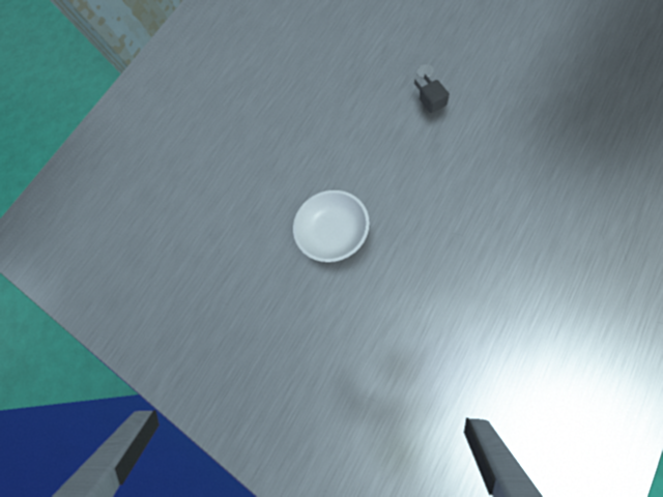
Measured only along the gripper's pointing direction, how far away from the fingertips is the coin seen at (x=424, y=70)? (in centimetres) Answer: Approx. 36.1 cm.
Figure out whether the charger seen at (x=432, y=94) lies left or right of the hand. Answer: My answer: right.
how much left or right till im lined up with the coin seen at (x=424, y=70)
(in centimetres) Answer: Something like 10.9 cm to the right.
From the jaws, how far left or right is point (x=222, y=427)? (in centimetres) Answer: 9.9 cm to the left, more or less.
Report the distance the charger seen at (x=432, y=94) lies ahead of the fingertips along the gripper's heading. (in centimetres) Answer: The charger seen at (x=432, y=94): 31.4 cm.
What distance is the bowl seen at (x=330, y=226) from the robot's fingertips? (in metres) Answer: About 0.253 m.
